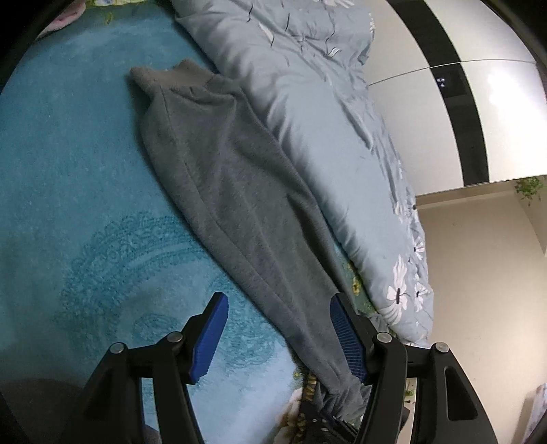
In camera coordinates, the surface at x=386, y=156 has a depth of 0.769m.
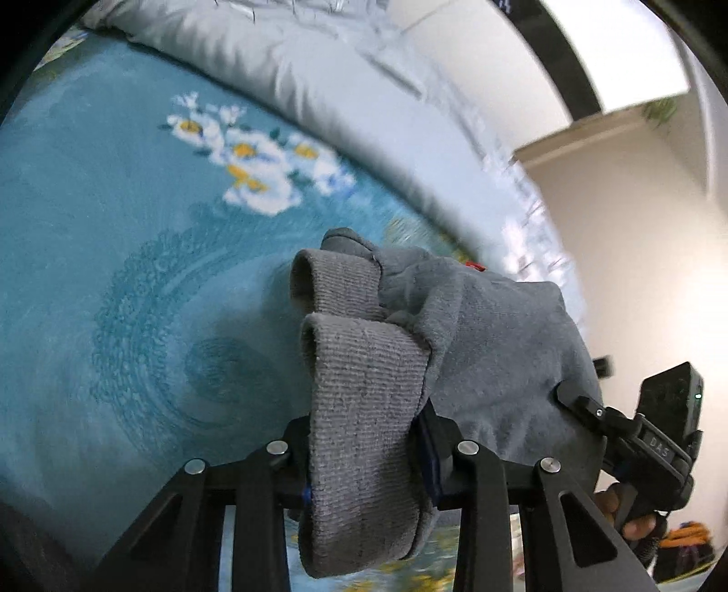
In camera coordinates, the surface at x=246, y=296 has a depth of 0.191m.
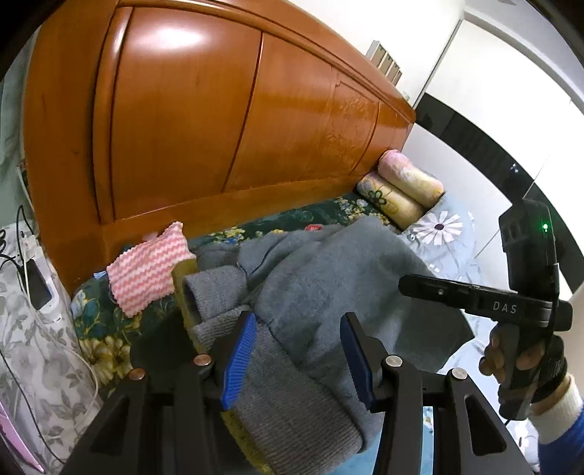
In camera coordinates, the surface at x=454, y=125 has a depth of 1.179m.
